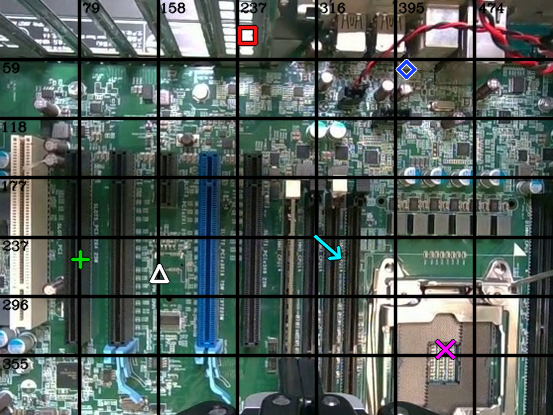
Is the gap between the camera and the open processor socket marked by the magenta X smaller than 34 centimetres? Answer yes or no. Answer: Yes
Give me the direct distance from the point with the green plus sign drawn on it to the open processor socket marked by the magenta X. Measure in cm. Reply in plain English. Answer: 18.2 centimetres or so.
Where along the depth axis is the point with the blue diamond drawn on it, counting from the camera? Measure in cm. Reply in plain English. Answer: Roughly 19.3 centimetres.
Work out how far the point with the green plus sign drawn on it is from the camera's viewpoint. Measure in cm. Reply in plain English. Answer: It's 17.9 centimetres away.
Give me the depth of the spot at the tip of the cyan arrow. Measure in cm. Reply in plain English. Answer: Close to 19.0 centimetres.
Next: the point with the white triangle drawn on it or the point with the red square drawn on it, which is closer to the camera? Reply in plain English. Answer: The point with the red square drawn on it, I think.
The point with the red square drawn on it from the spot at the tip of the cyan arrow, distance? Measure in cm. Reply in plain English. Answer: It comes to 10.7 centimetres.
